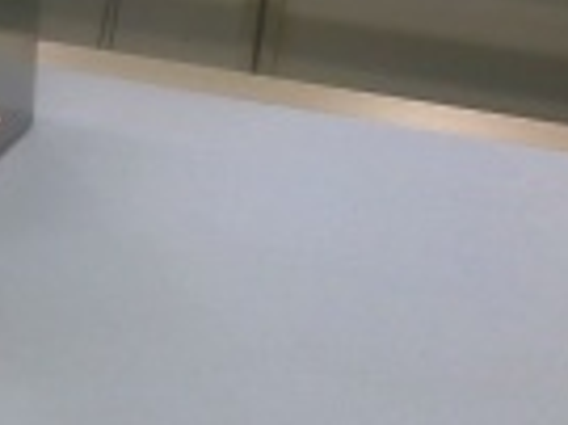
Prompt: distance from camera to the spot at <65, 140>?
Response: 38.1 centimeters

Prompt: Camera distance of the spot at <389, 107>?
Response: 52.9 centimeters

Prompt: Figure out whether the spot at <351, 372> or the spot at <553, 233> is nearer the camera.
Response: the spot at <351, 372>

